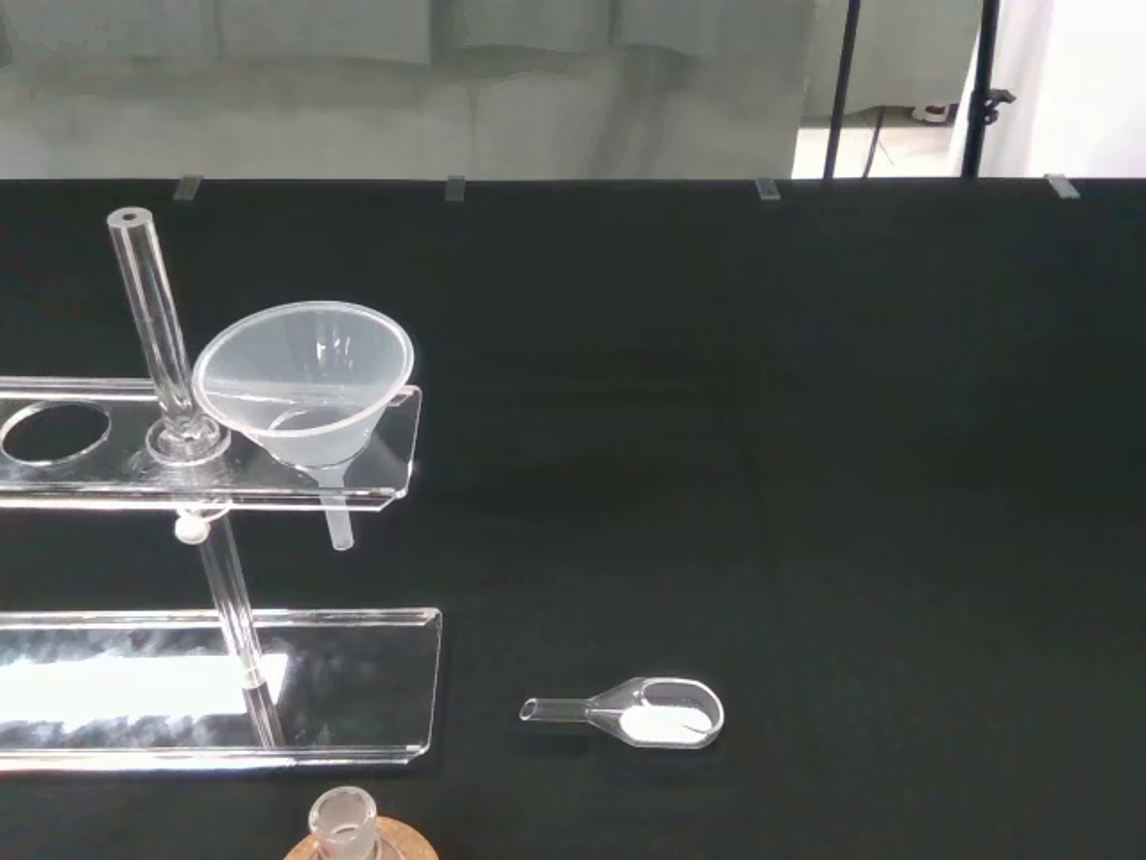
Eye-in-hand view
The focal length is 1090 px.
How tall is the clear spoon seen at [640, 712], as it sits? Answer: 0.7 inches
